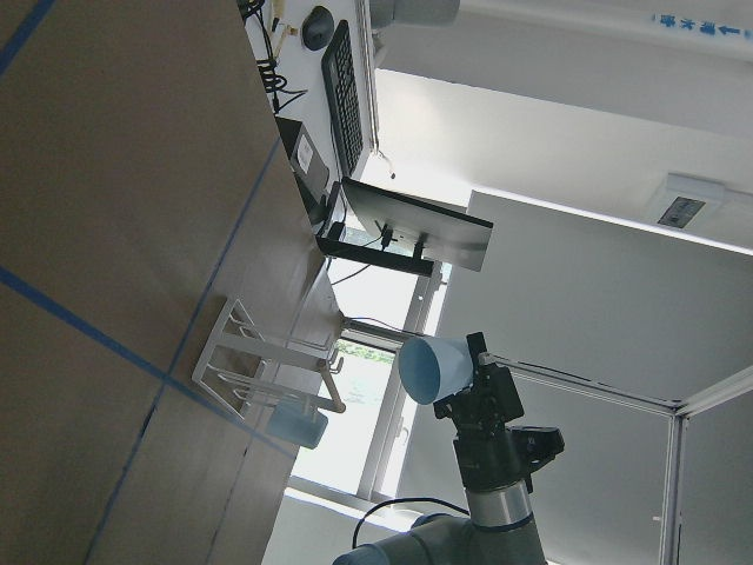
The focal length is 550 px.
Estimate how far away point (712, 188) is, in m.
2.36
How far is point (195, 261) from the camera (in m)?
0.69
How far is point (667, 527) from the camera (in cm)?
128.2
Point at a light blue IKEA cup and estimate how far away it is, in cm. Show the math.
Position in the image: (437, 366)
Edge pixels: (400, 376), (472, 358)
Span in pixels = sqrt((472 - 400)^2 + (376 - 358)^2) = 74 px
Real span ≈ 9.2 cm
Distance from the camera = focal length * real span / span in pixels = 550 * 9.2 / 74 = 68.4 cm
